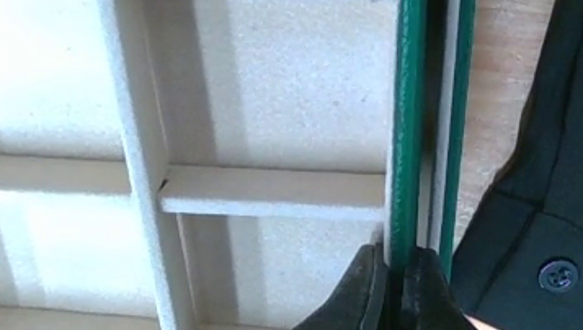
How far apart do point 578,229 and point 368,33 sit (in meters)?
0.10

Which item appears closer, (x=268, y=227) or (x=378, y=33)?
(x=378, y=33)

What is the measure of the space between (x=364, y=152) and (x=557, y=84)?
6.7 cm

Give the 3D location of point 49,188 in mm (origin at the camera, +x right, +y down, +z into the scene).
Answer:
(-51, 5, 165)

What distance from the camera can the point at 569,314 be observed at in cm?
21.0

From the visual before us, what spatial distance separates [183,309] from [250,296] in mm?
16

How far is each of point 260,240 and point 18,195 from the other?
53 mm

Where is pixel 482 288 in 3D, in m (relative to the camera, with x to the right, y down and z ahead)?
(0.060, 0.039, 0.213)

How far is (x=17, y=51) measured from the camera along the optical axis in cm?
16.6

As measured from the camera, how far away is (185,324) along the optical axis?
0.564 ft

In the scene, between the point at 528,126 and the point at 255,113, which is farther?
the point at 528,126

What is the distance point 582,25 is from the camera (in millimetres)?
180

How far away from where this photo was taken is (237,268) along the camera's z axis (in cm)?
17.2

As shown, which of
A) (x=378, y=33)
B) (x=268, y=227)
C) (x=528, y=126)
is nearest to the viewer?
(x=378, y=33)

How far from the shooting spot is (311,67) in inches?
5.95

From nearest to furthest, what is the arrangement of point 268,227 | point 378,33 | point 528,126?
point 378,33 → point 268,227 → point 528,126

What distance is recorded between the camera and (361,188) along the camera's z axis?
0.15 m

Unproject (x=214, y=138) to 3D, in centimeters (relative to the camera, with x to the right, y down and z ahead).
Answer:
(-1.6, -0.6, 16.2)

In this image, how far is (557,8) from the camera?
0.593 ft

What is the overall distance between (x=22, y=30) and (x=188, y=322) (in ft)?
0.24

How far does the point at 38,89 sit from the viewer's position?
16.9cm

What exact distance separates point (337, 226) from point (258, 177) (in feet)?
0.07
